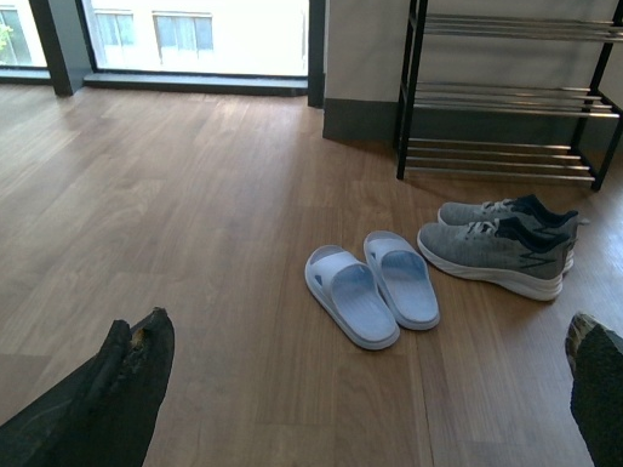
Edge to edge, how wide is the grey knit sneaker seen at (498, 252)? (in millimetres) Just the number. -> 110
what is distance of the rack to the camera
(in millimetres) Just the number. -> 1283
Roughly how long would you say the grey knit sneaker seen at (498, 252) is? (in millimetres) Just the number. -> 252
